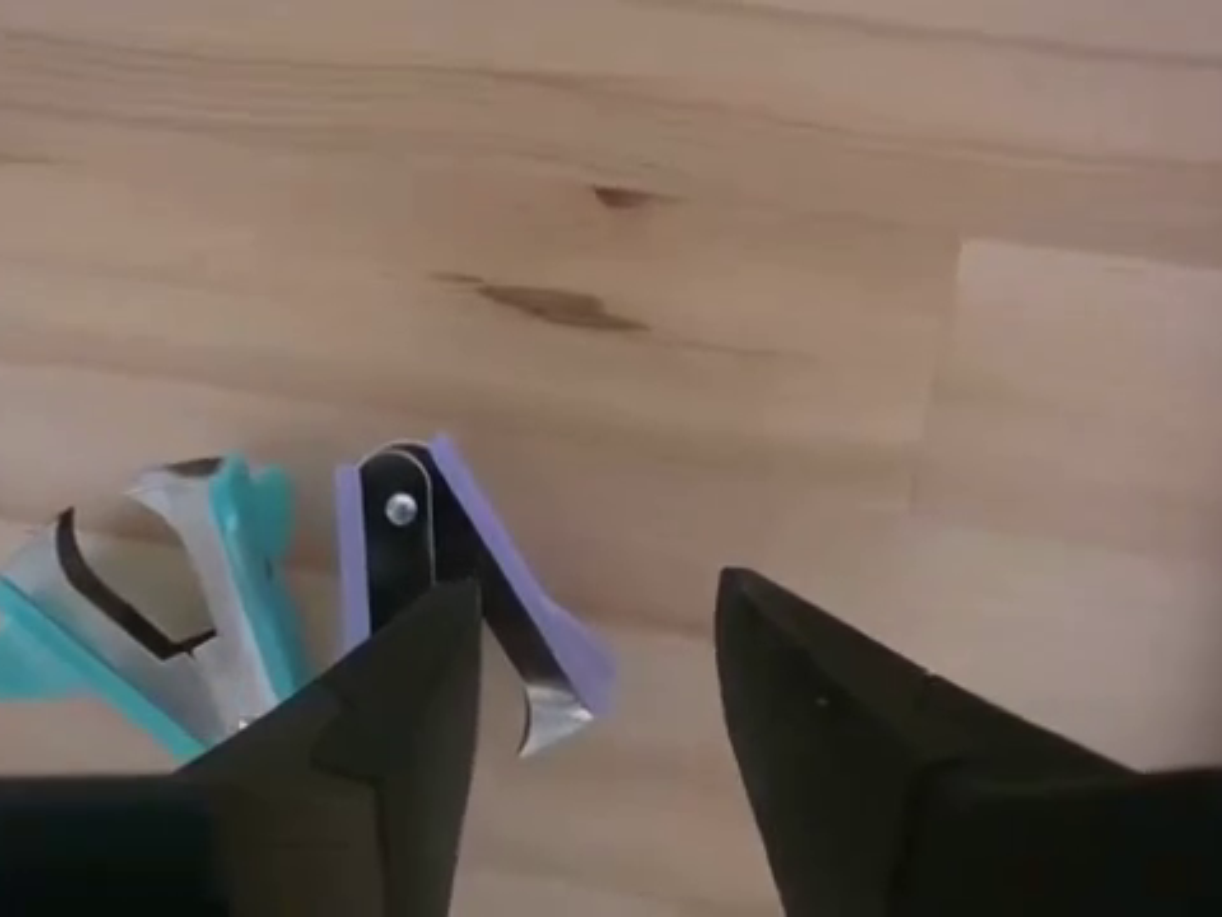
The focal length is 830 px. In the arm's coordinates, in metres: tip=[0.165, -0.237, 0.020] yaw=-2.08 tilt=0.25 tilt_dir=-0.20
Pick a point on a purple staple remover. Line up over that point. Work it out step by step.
Purple staple remover: at (423, 536)
Spot straight below the gripper: (604, 550)
Error right in the image ≈ -0.029 m
Error up in the image ≈ 0.005 m
Image right, in the arm's axes = (cos(yaw), sin(yaw)) = (cos(-2.08), sin(-2.08)) = (-0.487, -0.873)
Image up, in the arm's axes = (-sin(yaw), cos(yaw)) = (0.873, -0.487)
Move = error right × image right + error up × image up = -0.029 × (-0.487, -0.873) + 0.005 × (0.873, -0.487) = (0.018, 0.023) m
Goal = tip + move = (0.165, -0.237) + (0.018, 0.023) = (0.183, -0.214) m
Distance to move = √(0.018² + 0.023²) = 0.029 m
Already lined up (within 0.02 m)? 0.029 ≥ 0.02, so no
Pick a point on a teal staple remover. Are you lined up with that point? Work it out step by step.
Teal staple remover: at (192, 686)
Spot straight below the gripper: (604, 550)
Error right in the image ≈ -0.067 m
Error up in the image ≈ -0.020 m
Image right, in the arm's axes = (cos(yaw), sin(yaw)) = (cos(-2.08), sin(-2.08)) = (-0.487, -0.873)
Image up, in the arm's axes = (-sin(yaw), cos(yaw)) = (0.873, -0.487)
Move = error right × image right + error up × image up = -0.067 × (-0.487, -0.873) + (-0.020) × (0.873, -0.487) = (0.015, 0.068) m
Goal = tip + move = (0.165, -0.237) + (0.015, 0.068) = (0.180, -0.169) m
Distance to move = √(0.015² + 0.068²) = 0.070 m
Lined up (within 0.02 m)? 0.070 ≥ 0.02, so no
